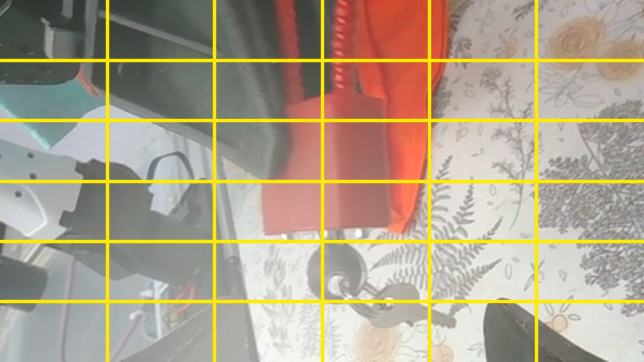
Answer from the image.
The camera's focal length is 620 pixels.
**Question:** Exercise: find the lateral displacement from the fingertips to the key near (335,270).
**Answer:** Left by 0.7 centimeters.

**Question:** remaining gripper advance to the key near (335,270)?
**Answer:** 0.8 centimeters.

